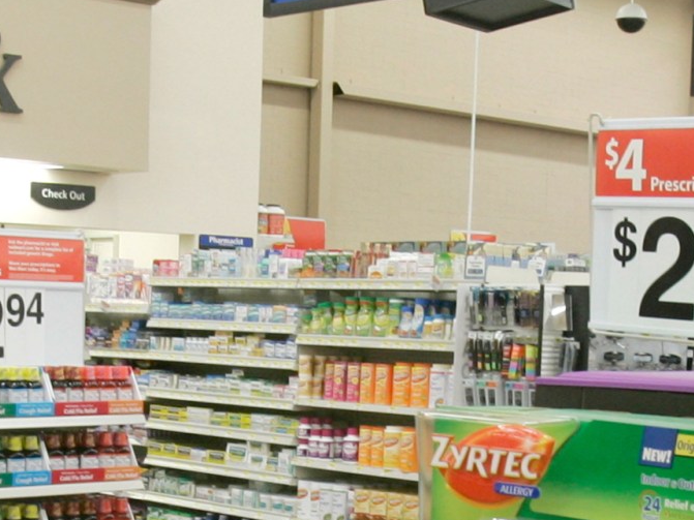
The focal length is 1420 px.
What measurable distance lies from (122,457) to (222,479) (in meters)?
3.80

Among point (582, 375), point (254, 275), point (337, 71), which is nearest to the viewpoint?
point (582, 375)

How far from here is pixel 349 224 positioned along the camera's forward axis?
18.5m

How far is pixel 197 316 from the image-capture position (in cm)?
929

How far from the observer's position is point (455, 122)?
798 inches

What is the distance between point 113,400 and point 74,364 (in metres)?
0.27

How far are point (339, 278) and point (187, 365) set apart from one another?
6.07 ft

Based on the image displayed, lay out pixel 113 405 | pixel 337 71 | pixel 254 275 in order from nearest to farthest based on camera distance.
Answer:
pixel 113 405 → pixel 254 275 → pixel 337 71

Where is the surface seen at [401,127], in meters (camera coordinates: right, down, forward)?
(0.69, -1.75, 19.48)

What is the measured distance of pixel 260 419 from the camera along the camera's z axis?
885cm

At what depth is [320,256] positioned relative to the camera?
8687 mm

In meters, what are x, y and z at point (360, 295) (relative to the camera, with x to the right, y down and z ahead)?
(0.07, 0.21, 8.46)

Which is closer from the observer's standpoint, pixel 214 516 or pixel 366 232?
pixel 214 516

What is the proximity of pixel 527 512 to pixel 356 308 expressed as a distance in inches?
185

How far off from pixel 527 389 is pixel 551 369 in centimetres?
24

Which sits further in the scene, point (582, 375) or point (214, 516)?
point (214, 516)

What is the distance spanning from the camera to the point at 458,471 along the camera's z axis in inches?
148

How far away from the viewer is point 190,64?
13.4 metres

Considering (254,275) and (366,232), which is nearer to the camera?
(254,275)

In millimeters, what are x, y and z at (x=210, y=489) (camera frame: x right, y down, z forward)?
(-877, 1484, 9077)

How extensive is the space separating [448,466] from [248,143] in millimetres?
10185

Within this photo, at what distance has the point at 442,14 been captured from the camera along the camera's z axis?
7885 mm

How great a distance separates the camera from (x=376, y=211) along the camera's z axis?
1896 cm
